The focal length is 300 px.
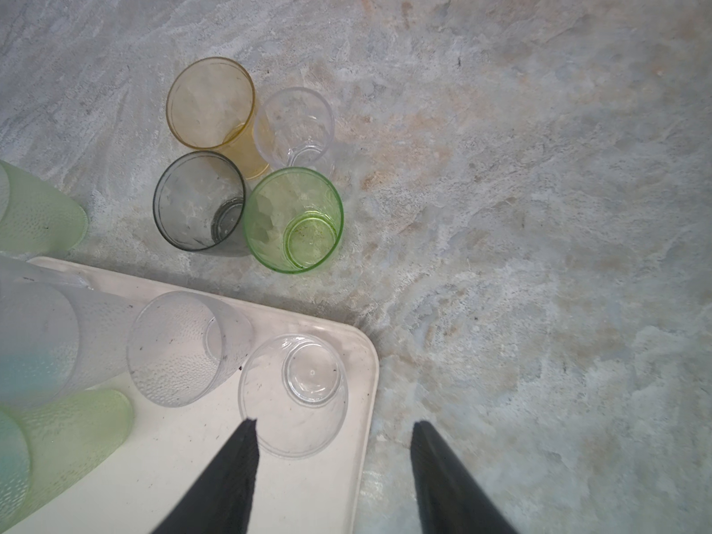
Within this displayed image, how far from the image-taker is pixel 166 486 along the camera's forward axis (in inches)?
10.36

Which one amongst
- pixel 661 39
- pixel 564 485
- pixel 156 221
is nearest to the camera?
pixel 156 221

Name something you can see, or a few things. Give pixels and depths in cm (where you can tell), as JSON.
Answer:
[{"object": "short clear tumbler", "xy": [293, 397]}, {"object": "bright green tumbler", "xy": [293, 217], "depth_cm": 28.4}, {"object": "amber tumbler", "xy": [210, 103], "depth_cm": 24.0}, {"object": "smoky grey tumbler", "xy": [199, 200]}]

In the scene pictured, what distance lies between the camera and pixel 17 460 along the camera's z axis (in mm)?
174

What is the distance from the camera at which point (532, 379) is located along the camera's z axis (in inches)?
10.48

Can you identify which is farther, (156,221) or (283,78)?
(283,78)

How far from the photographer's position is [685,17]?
0.990 ft

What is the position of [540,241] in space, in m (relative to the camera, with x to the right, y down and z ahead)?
(0.164, -0.021, 0.281)

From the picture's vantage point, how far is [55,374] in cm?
18.1

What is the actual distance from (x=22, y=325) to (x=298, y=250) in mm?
203

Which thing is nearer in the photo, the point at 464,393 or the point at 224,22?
the point at 464,393

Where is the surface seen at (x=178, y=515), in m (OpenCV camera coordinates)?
(-0.036, 0.047, 0.058)

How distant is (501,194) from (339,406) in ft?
0.768

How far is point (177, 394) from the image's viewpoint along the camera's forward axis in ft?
0.638

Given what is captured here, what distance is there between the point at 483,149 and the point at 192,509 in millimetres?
319

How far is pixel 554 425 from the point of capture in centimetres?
26.1

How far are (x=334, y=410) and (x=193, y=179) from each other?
0.223 metres

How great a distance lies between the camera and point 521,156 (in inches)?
11.51
